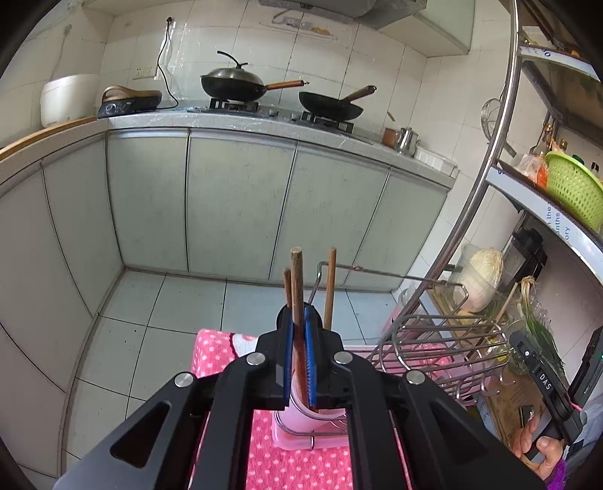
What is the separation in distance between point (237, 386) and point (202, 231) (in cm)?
95.5

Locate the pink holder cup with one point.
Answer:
[302,409]

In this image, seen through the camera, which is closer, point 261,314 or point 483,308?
point 483,308

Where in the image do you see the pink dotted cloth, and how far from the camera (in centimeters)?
[219,351], 33.3 centimeters

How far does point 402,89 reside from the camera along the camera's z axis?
109.7cm

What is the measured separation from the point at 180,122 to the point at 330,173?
0.593 meters

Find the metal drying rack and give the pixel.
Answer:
(433, 347)

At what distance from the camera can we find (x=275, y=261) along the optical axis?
107.7cm

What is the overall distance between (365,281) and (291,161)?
0.777 meters

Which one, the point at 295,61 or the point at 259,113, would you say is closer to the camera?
the point at 259,113

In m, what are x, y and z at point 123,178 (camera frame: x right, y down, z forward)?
(-0.719, -0.312, 0.706)

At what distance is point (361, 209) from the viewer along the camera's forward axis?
3.163 feet

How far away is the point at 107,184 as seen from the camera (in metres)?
0.690

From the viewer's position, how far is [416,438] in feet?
0.145

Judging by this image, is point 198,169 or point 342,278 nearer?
point 198,169

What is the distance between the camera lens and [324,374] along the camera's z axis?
74 millimetres

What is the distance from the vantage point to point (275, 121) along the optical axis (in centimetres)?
70.0

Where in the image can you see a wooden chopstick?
(297, 287)

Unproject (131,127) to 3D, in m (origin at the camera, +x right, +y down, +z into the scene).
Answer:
(-0.622, -0.472, 0.593)

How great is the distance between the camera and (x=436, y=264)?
0.568 meters

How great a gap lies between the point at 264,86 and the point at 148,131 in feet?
1.663
